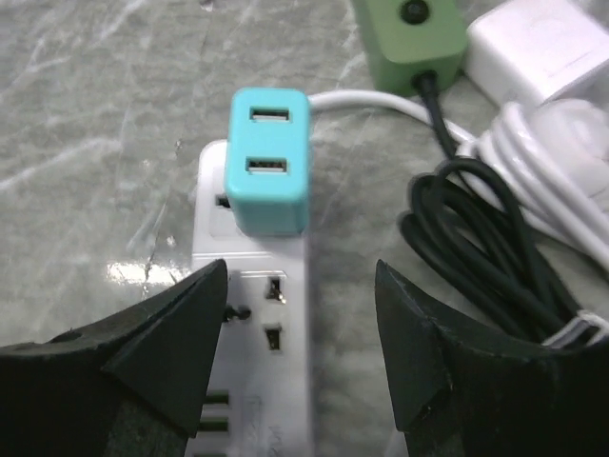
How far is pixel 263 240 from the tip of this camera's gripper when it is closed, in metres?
0.019

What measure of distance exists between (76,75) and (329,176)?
0.174m

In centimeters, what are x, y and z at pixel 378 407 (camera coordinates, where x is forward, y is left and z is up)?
(16.6, -3.0, -8.0)

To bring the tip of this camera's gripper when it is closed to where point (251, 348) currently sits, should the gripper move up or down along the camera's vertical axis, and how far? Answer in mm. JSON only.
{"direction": "down", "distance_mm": 26}

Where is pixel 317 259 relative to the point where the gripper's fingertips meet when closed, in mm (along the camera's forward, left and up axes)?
(38, -8, 2)

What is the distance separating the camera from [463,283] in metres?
0.158

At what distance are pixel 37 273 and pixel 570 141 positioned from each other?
10.28 inches

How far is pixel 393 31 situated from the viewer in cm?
19.3

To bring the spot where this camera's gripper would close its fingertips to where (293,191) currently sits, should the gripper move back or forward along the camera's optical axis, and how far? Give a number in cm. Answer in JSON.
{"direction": "back", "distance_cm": 2.8}

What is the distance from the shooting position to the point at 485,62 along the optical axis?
0.191 meters

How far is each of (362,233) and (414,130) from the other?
0.066 m

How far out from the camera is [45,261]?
196 mm

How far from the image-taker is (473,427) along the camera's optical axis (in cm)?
6.2

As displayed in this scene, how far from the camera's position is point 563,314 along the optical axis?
148mm

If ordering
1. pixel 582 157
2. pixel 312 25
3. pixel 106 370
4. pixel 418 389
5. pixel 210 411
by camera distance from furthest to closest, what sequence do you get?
pixel 312 25 > pixel 582 157 > pixel 210 411 > pixel 418 389 > pixel 106 370

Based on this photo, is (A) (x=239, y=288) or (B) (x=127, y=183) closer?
(A) (x=239, y=288)

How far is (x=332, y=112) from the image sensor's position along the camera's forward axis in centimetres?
21.2

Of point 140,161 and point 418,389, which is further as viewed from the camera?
point 140,161

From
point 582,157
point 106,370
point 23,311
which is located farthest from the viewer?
point 23,311

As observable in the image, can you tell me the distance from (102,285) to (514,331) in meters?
0.194

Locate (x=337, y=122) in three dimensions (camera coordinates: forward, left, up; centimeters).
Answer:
(21.0, -1.4, 5.8)

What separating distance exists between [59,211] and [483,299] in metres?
0.220

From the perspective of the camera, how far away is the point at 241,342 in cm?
13.7

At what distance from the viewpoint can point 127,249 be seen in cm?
19.5

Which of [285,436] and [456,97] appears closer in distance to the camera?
[285,436]

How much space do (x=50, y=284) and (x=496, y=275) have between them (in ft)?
0.704

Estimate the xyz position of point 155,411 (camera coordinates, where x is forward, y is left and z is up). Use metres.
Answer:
(0.085, 0.036, -0.043)
